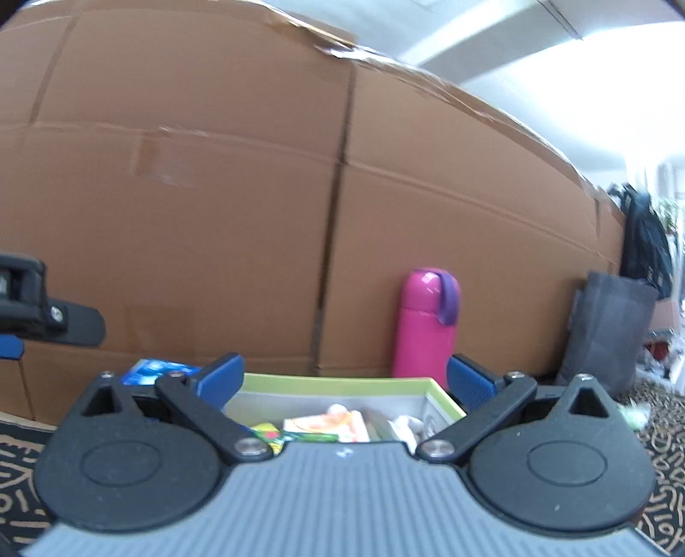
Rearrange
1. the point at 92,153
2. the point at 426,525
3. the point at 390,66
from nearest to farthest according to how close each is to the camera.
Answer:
the point at 426,525, the point at 92,153, the point at 390,66

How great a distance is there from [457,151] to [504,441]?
12.67 inches

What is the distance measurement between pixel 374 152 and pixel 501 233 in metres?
0.193

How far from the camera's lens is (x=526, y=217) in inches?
14.57

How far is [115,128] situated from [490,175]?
1.267 feet

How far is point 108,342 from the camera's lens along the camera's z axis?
20.4 centimetres

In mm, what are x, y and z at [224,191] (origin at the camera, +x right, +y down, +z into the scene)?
(-94, -75, 229)

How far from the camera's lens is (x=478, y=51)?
941mm

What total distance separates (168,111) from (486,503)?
289 millimetres

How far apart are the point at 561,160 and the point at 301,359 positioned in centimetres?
48.7

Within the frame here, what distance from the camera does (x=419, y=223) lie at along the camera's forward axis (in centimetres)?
30.0

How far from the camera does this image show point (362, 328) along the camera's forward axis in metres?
0.292

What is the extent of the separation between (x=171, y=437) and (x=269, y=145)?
23.5cm

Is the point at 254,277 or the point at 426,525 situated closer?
the point at 426,525

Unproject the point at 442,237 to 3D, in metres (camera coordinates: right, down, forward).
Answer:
(0.100, -0.052, 0.314)

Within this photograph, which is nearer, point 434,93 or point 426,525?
point 426,525

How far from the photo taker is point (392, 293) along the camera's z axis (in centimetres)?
29.9

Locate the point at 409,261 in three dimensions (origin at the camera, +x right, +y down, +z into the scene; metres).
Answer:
(0.062, -0.026, 0.301)

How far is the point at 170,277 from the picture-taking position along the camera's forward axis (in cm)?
22.1

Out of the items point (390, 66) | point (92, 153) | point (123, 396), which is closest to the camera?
point (123, 396)

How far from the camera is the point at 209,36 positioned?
19.3cm

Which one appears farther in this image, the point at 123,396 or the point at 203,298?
the point at 203,298

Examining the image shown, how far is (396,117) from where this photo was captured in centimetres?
27.4
